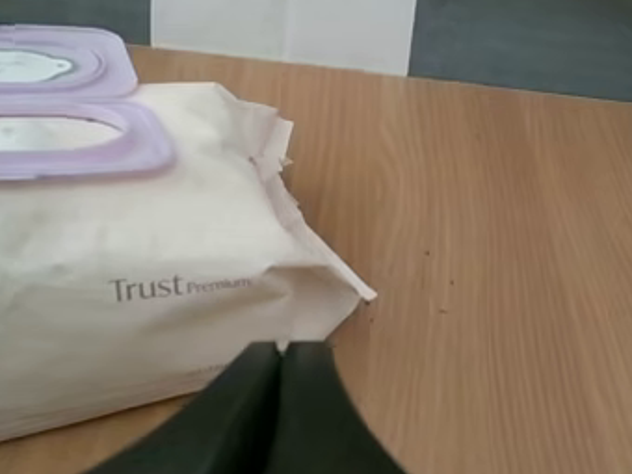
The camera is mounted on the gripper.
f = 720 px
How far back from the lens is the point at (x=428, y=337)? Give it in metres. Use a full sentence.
The depth at the point at (x=428, y=337) is 0.274 m.
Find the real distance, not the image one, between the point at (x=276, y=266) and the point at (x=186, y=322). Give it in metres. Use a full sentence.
Between the point at (x=276, y=266) and the point at (x=186, y=322), the distance is 0.031 m.
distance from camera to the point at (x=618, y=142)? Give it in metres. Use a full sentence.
Looking through the camera, the point at (x=618, y=142) is about 0.391 m away.
